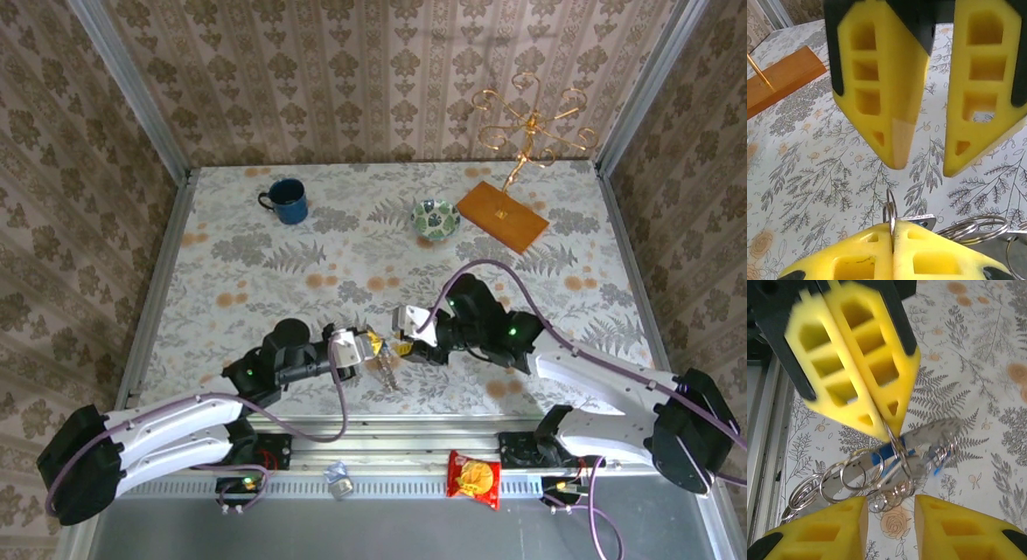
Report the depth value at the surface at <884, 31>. 9.8 cm
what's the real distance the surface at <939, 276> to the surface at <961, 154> 4.5 cm
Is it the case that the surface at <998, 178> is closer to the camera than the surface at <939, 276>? Nope
